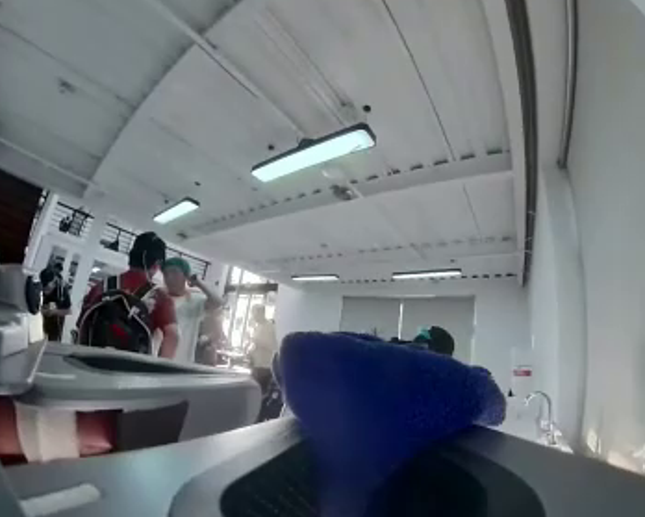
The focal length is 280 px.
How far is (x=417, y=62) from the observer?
4.820 feet

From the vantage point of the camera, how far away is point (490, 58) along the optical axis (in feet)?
4.241

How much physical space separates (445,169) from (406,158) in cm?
35.9

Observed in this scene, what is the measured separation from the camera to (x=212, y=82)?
1843 millimetres

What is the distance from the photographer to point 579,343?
3.716 ft

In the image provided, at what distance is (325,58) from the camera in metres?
1.587

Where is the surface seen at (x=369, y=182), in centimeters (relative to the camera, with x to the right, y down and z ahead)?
(45.9, -76.4, 272.6)

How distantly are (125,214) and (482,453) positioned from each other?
527.3 centimetres

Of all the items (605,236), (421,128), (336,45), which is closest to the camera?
(605,236)

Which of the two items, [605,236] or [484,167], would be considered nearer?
[605,236]

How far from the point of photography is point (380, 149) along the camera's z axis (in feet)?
7.502

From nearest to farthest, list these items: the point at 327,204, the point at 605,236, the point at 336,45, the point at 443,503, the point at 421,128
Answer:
1. the point at 443,503
2. the point at 605,236
3. the point at 336,45
4. the point at 421,128
5. the point at 327,204

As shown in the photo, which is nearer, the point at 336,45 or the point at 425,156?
the point at 336,45

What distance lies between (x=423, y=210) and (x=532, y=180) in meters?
1.244

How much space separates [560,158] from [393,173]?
4.753 ft

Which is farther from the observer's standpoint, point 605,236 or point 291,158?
point 291,158

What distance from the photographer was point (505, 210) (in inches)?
104.88

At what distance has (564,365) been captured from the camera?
1.160 m

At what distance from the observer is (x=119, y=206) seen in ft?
13.448

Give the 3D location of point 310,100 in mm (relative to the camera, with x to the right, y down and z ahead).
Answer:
(-112, -1153, 1938)

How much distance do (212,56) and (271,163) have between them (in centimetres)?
88.8

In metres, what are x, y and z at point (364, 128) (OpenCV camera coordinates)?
(0.249, -0.834, 1.701)

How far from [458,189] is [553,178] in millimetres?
1038
